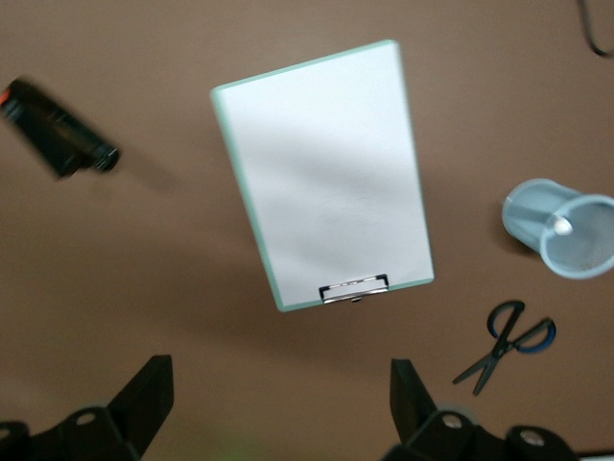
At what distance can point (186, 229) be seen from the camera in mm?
501

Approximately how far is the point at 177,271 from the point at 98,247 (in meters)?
0.115

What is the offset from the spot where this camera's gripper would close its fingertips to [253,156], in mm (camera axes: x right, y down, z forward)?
(-59, -155, 302)

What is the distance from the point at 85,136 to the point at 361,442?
60.3cm

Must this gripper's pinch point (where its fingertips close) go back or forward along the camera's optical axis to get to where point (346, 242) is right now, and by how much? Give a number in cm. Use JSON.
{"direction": "forward", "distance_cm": 33.1}

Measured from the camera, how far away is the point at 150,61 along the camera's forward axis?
1.437 ft

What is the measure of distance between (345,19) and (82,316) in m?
0.546

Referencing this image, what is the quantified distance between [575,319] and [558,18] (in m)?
0.389

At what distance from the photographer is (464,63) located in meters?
0.425

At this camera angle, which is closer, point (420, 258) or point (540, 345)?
point (420, 258)

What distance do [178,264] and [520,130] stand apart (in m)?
0.474

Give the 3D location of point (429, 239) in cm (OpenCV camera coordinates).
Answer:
(15.9, 1.0, 49.2)

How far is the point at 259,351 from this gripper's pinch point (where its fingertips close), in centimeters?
41.5

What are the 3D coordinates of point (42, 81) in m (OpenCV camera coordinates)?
(-0.326, -0.184, 0.449)

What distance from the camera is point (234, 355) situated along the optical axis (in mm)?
561

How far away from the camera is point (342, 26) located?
419mm

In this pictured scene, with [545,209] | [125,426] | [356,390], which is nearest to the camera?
[125,426]

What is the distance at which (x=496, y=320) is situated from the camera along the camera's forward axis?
522 mm

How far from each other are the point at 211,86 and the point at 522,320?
52.1 centimetres

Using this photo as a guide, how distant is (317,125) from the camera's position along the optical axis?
1.481 feet

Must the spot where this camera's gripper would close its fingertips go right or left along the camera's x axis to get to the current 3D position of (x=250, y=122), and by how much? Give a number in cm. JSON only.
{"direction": "left", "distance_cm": 6.1}

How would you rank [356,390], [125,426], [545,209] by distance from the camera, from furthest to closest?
1. [356,390]
2. [545,209]
3. [125,426]

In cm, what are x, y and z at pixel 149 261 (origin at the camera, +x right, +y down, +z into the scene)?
(-22.4, 4.1, 51.8)

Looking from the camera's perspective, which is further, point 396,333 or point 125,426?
point 396,333

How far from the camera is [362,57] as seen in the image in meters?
0.426

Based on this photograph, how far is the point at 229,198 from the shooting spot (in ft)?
1.593

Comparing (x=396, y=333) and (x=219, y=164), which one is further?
(x=396, y=333)
